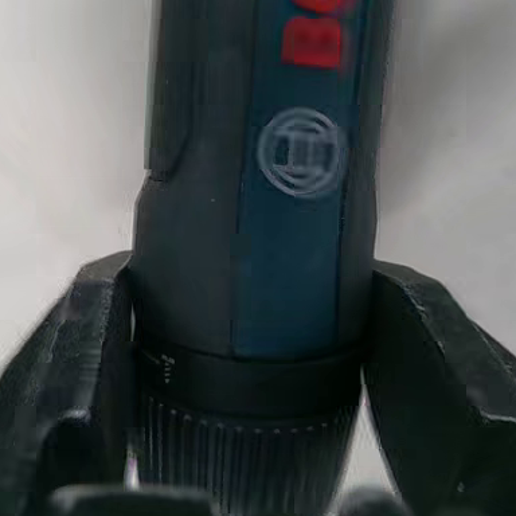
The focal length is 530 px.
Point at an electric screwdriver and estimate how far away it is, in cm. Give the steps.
Position in the image: (251, 266)
Edge pixels: (141, 192), (375, 211)
Size in pixels = √((375 - 141)² + (211 - 192)²) = 235 px
Actual size ≈ 3.4 cm
Distance = focal length · actual size / size in pixels = 530 · 3.4 / 235 = 7.7 cm
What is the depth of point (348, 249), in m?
0.07
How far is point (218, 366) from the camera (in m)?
0.07
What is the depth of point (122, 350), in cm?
7.7
